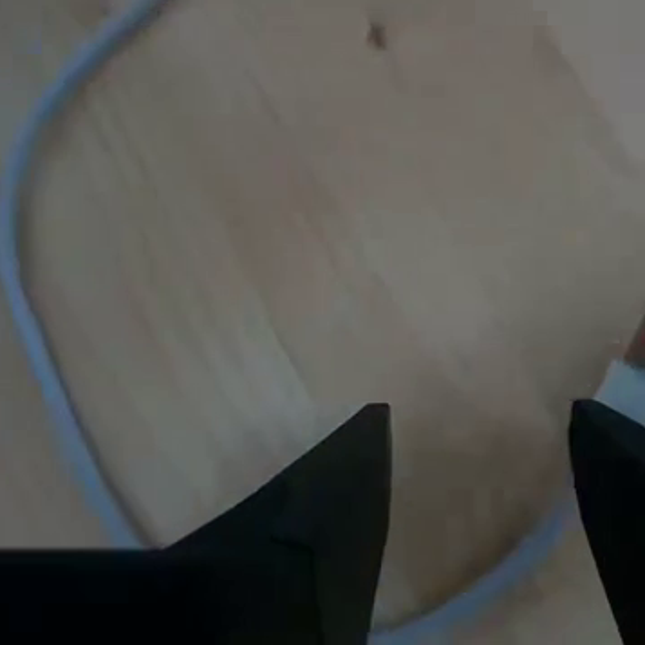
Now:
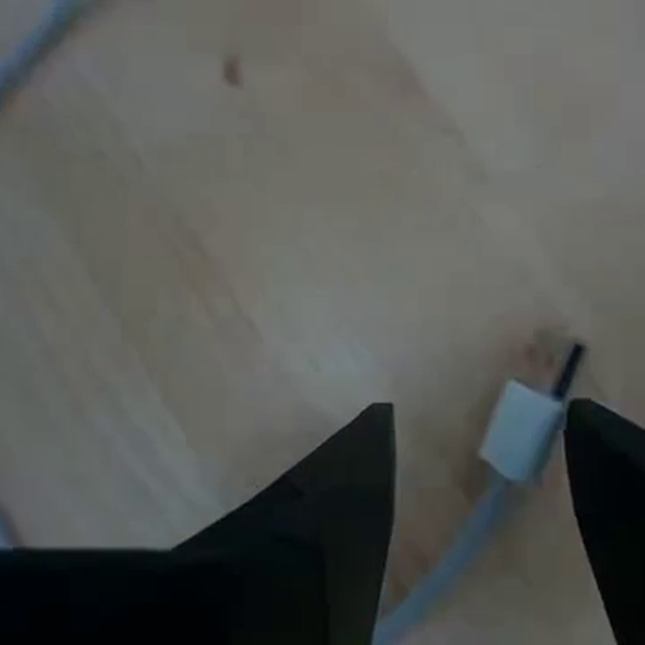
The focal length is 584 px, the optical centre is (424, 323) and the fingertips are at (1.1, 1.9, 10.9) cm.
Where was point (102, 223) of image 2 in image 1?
[231, 169]
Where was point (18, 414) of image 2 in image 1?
[127, 348]
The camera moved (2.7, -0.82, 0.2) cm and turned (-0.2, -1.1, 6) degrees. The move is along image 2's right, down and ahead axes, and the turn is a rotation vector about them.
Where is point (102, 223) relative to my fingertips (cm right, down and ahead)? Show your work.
Match in image 1: (231, 169)
Lens distortion: small
With the camera's turn undone = (231, 169) rotated by (0.2, 1.1, -6) degrees = (228, 188)
Shift in x = 228 - 102 = 126 px
Pixels from centre = 228 - 424 = -196 px
Depth = (focal length × move right - pixels from centre × move ahead) / shift = (584 × 2.7 - (-196) × 0.2) / 126 = (1576.8 - (-39.2)) / 126 = 1616 / 126 = 12.8 cm
Right of the camera = (x - centre x) × depth / focal length = (102 - 424) × 12.8 / 584 = -7.1 cm
Down from the camera = (y - centre y) × depth / focal length = (223 - 323) × 12.8 / 584 = -2.2 cm
From the fingertips = (right, down, depth) - fingertips = (-7.1, -2.2, 12.8) - (1.1, 1.9, 10.9) = (-8.2, -4.1, 1.9) cm
Between the fingers? no
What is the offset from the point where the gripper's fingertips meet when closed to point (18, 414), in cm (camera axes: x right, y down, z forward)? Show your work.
Match in image 1: (127, 348)
Lens distortion: small
With the camera's turn undone = (127, 348) rotated by (0.2, 1.1, -6) degrees = (145, 376)
Shift in x = 145 - 18 = 127 px
Pixels from centre = 145 - 424 = -279 px
Depth = (focal length × move right - pixels from centre × move ahead) / shift = (584 × 2.7 - (-279) × 0.2) / 127 = (1576.8 - (-55.8)) / 127 = 1632.6 / 127 = 12.9 cm
Right of the camera ≈ -9.1 cm
Down from the camera ≈ 2.1 cm
From the fingertips = (right, down, depth) - fingertips = (-9.1, 2.1, 12.9) - (1.1, 1.9, 10.9) = (-10.2, 0.2, 2.0) cm
Between the fingers? no
